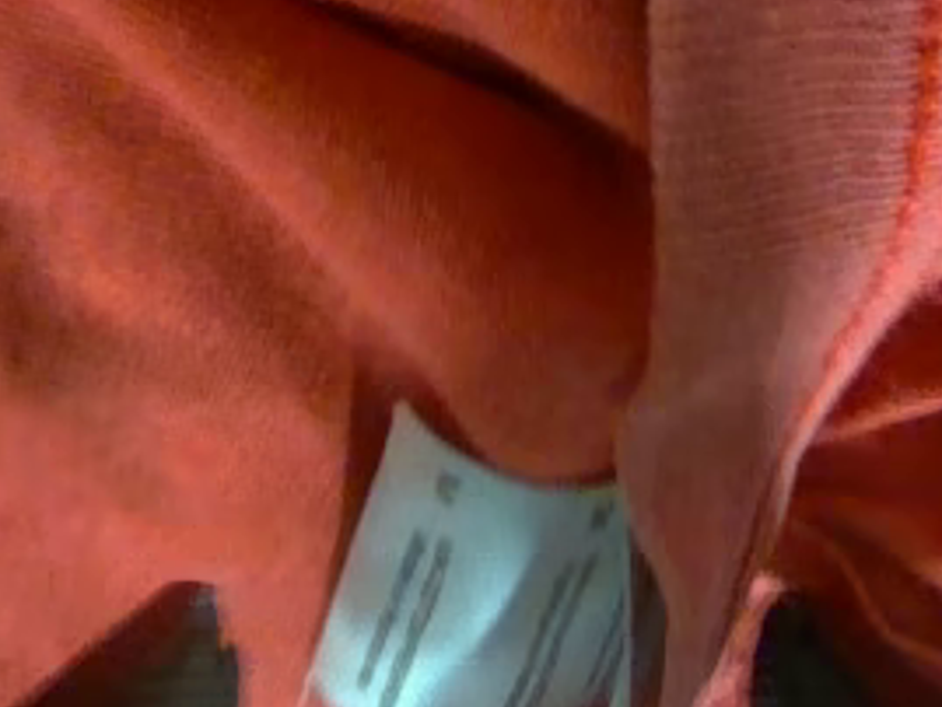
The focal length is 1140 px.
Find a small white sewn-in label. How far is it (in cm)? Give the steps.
Position in the image: (442, 600)
Opposite edges: (342, 577), (631, 674)
Span in the image = √((631 − 342)² + (674 − 577)²) = 305 px
True span ≈ 2.6 cm
Depth = focal length × true span ÷ span in the image = 1140 × 2.6 ÷ 305 = 9.7 cm
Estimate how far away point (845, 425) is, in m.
0.108
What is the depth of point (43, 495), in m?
0.103
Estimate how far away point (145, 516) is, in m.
0.103
